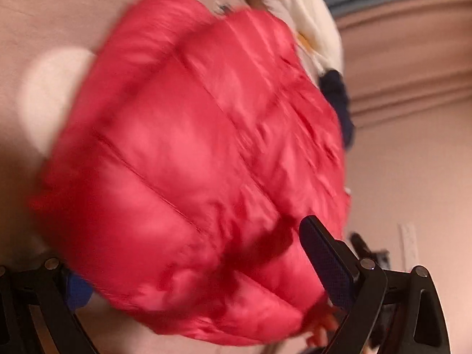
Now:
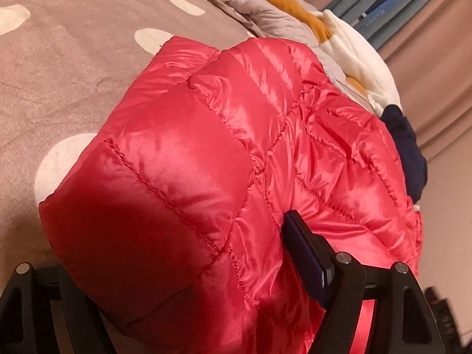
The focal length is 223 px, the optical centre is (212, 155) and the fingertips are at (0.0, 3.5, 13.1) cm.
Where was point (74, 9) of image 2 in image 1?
out of view
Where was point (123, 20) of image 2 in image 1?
out of view
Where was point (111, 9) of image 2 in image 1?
out of view
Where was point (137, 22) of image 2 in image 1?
out of view
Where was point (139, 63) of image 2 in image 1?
out of view
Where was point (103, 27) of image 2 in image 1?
out of view
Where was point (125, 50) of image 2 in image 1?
out of view
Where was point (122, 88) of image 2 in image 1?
[108, 6]
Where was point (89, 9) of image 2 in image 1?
out of view
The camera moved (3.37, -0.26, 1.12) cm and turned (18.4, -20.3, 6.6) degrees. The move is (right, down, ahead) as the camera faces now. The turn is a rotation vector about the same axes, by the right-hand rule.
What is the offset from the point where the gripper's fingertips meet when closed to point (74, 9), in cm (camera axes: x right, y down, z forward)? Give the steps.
In image 1: out of view, so can't triangulate
Depth ≈ 15.6 cm
Right of the camera ≈ -14.0 cm
Down from the camera ≈ -14.7 cm
From the fingertips = (right, down, depth) - fingertips = (-14.0, -14.7, 15.6) - (0.0, 3.5, 13.1) = (-14.0, -18.2, 2.5) cm
If I closed now, would that point be between the fingertips? no
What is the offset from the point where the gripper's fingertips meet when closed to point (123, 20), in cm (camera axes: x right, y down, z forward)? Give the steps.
In image 1: out of view, so can't triangulate
Depth ≈ 19.0 cm
Right of the camera ≈ -9.4 cm
Down from the camera ≈ -14.2 cm
From the fingertips = (right, down, depth) - fingertips = (-9.4, -14.2, 19.0) - (0.0, 3.5, 13.1) = (-9.4, -17.7, 5.9) cm
If I closed now, would that point be between the fingertips? no
